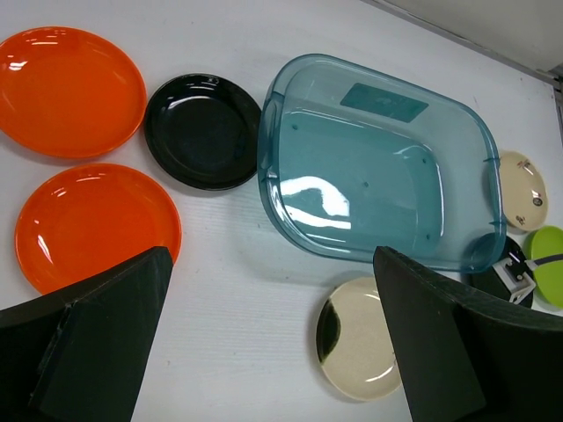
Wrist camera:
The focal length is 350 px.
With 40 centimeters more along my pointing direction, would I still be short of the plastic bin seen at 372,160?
no
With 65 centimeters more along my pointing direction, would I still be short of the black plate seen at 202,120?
no
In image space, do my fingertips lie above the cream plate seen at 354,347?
yes
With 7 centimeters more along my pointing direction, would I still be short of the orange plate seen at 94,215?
yes
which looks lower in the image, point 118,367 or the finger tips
point 118,367
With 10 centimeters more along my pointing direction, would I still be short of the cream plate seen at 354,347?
no
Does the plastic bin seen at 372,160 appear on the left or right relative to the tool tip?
right
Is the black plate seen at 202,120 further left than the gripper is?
yes
